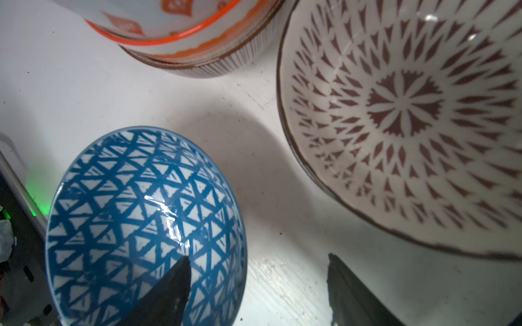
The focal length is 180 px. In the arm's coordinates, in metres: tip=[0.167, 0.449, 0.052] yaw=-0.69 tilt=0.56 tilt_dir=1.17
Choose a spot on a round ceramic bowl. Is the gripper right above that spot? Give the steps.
Round ceramic bowl: pixel (145, 204)
Going straight down, the gripper lands at: (270, 238)
Gap right in the image ≈ -0.088 m
Gap up in the image ≈ 0.023 m
Image right, in the arm's axes = (cos(yaw), sin(yaw)) = (cos(-0.69), sin(-0.69)) = (0.771, -0.637)
Image up, in the arm's axes = (-sin(yaw), cos(yaw)) = (0.637, 0.771)
Move = gap right × image right + gap up × image up = -0.088 × (0.771, -0.637) + 0.023 × (0.637, 0.771) = (-0.053, 0.074) m
Goal = tip + move = (0.167, 0.449) + (-0.053, 0.074) = (0.114, 0.523) m
Distance to move = √((-0.053)² + 0.074²) = 0.091 m
Lined up (within 0.02 m)? 0.091 ≥ 0.02, so no
